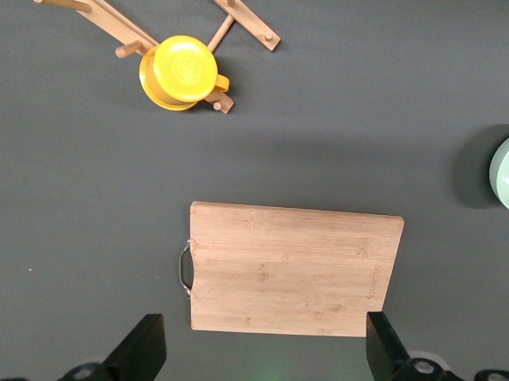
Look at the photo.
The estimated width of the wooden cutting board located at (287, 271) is 31.4 cm.
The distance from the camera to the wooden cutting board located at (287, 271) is 56.6 cm.
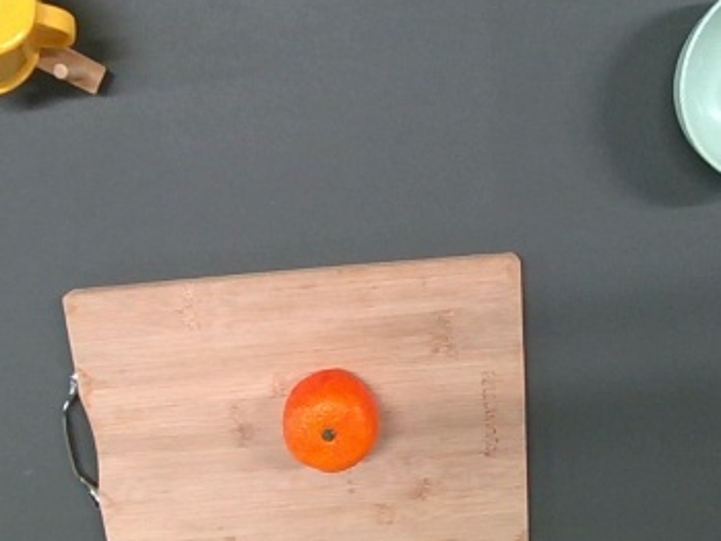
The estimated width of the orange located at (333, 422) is 6.4 cm.
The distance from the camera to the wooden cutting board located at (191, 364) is 59.5 cm.
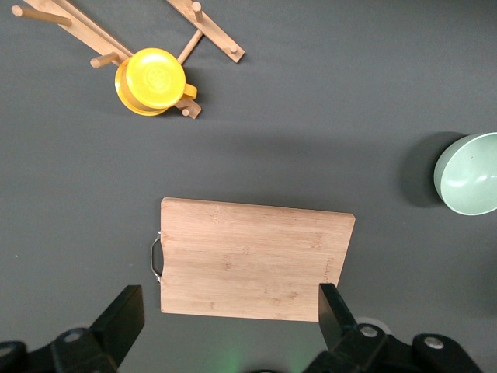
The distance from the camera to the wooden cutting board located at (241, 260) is 54.4 cm.
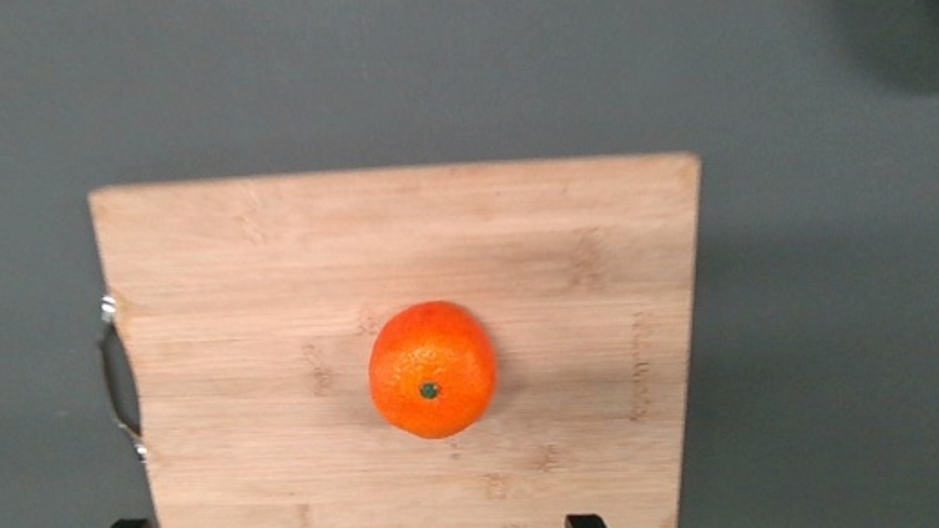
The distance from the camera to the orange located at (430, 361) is 35.1 cm.
